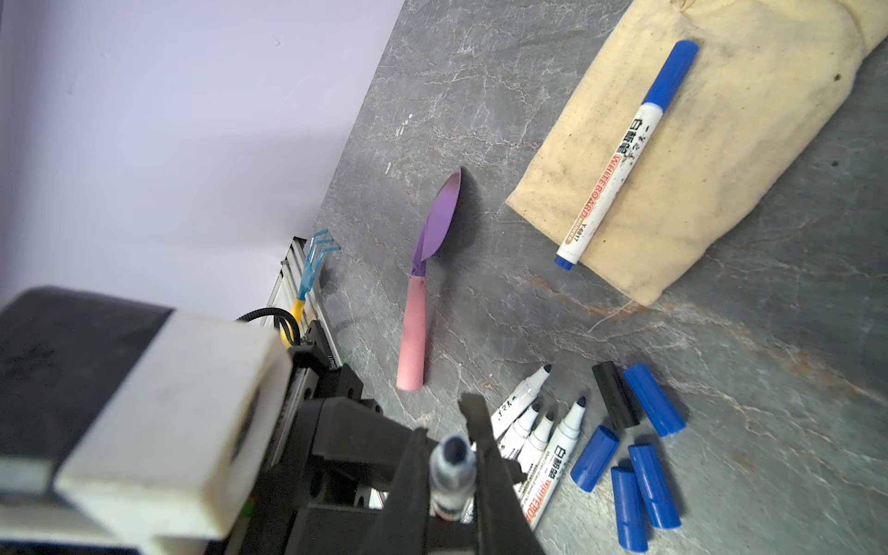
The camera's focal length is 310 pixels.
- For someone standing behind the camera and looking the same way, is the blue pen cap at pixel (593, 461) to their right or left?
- Right
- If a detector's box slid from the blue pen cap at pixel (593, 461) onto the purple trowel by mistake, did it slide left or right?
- Left
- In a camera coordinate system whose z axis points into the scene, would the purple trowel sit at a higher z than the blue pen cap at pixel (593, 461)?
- Yes
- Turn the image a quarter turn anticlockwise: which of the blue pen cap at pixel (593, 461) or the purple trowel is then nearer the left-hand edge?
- The purple trowel
